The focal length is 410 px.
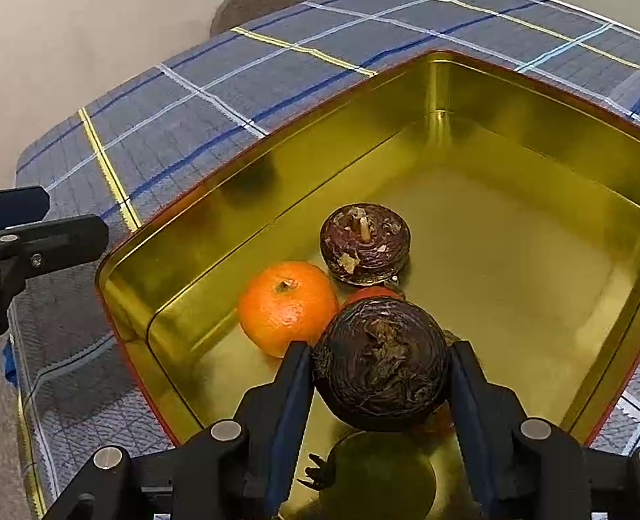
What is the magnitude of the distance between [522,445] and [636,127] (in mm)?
178

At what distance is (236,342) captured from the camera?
0.591 ft

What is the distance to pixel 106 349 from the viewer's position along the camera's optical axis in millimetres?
191

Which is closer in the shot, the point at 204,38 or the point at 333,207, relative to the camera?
the point at 333,207

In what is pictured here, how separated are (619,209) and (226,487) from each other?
0.226 meters

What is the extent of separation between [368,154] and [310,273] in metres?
0.112

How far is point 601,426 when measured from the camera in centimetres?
8.1

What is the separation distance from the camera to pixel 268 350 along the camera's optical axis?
0.156 metres

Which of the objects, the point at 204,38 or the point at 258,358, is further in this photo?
the point at 204,38

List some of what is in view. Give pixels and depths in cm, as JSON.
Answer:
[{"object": "green tomato", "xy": [380, 487], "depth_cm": 10.3}, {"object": "dark brown fruit", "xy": [366, 240], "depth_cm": 17.1}, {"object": "gold tin", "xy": [633, 254], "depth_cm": 16.2}]

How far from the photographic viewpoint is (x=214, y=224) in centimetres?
19.2

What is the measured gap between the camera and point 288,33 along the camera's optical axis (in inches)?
16.21

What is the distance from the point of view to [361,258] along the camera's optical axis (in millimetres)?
170

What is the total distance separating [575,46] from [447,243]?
1.024 ft

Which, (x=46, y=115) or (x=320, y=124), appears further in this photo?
(x=46, y=115)

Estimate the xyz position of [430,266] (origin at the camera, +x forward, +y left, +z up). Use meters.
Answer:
(0.185, -0.051, -0.003)

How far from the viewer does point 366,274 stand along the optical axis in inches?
6.79

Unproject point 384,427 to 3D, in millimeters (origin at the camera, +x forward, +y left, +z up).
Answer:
(105, -17, -47)
